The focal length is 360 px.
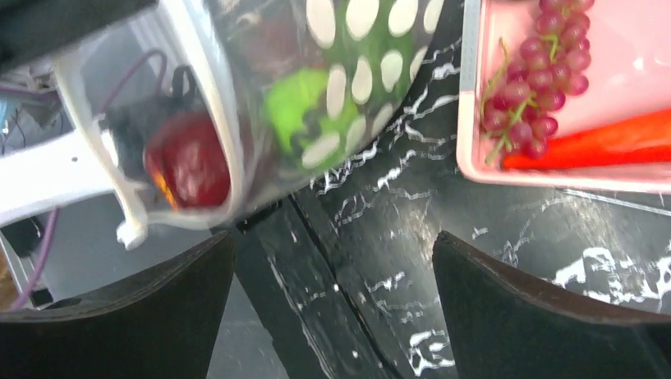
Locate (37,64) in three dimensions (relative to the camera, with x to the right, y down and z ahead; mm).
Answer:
(-133, -56, 158)

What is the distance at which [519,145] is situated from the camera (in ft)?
0.947

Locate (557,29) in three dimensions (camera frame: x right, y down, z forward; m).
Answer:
(0.176, -0.127, 0.279)

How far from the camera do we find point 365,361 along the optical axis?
0.396 m

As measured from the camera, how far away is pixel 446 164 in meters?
0.350

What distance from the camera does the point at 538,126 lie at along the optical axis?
0.280 m

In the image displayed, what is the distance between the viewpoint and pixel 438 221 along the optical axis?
356 millimetres

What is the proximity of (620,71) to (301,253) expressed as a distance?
13.75 inches

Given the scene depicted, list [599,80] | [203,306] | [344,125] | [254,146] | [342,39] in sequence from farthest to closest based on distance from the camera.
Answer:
[599,80] → [344,125] → [342,39] → [254,146] → [203,306]

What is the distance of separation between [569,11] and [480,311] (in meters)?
0.291

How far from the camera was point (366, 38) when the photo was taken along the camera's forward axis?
222 millimetres

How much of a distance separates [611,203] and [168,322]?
1.139 ft

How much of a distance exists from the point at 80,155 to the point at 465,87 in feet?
1.084

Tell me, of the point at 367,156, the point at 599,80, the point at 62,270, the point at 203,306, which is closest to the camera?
the point at 203,306

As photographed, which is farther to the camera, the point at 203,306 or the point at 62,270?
the point at 62,270

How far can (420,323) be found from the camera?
0.368m

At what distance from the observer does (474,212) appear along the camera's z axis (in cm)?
34.2

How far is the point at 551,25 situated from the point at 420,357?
0.330 meters

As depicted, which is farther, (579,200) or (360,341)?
(360,341)

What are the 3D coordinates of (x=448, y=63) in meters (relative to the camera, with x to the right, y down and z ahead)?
(0.110, -0.122, 0.343)

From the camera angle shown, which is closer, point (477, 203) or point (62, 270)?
point (477, 203)

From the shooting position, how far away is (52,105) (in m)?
0.582
